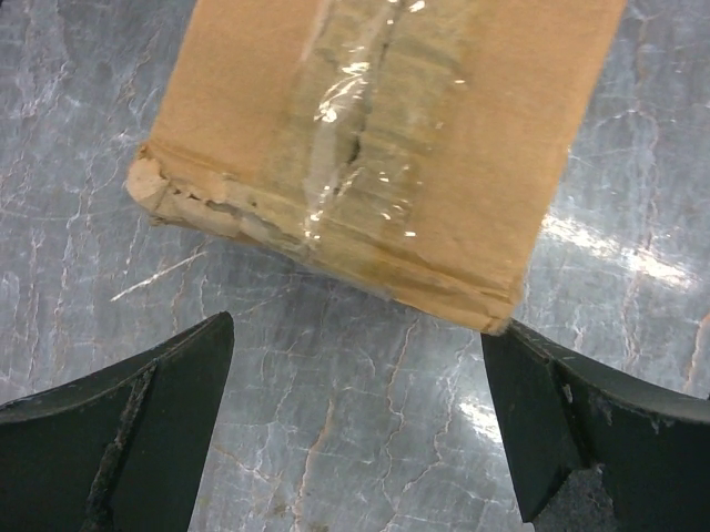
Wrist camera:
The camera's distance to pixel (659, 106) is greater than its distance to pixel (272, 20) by twelve centimetres.
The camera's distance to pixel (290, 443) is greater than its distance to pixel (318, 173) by fourteen centimetres.
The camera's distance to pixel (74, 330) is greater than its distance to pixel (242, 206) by fifteen centimetres.
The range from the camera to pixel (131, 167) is eleven centimetres.
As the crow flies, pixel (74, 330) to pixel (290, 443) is fifteen centimetres.
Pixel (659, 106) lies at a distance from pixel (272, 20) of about twenty-three centimetres.
